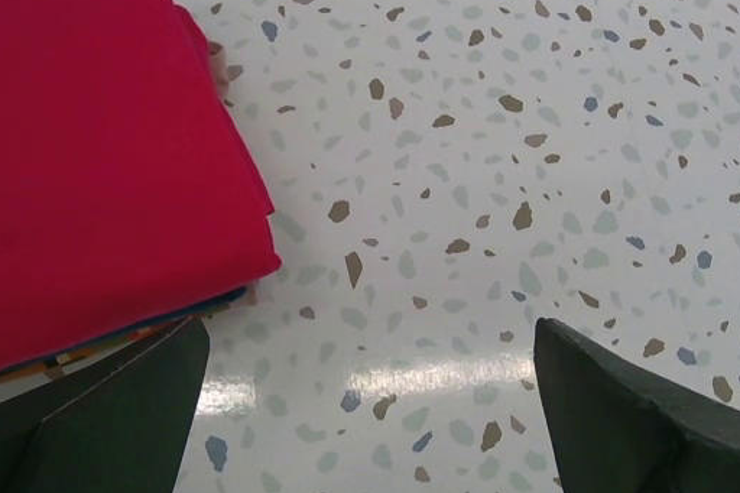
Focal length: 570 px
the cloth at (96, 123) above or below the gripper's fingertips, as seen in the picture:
above
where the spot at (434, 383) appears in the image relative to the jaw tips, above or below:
below
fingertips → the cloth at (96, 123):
23.0cm
